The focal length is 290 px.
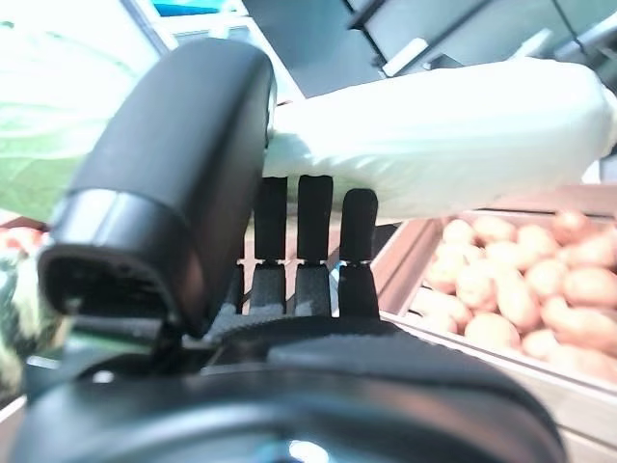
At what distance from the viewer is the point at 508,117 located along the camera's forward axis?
0.11 m

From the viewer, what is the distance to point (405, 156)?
0.12 m

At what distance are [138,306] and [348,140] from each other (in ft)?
0.31

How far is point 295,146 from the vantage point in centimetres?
11.8

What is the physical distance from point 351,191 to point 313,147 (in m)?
0.03

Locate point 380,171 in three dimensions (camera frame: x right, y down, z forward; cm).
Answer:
(4.0, -2.5, 12.1)

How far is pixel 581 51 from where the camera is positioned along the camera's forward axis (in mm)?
1359

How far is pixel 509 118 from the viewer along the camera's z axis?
0.11m

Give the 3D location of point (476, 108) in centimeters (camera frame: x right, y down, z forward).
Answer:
(7.3, -4.6, 10.9)

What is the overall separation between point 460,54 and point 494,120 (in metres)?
2.08

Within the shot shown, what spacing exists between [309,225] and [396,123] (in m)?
0.05

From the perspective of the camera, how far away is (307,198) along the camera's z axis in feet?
0.42

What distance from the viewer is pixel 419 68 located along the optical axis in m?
1.78

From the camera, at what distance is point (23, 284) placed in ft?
0.75

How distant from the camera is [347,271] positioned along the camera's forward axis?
0.439 ft

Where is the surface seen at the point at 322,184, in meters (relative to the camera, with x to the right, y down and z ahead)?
(0.017, -0.020, 0.125)
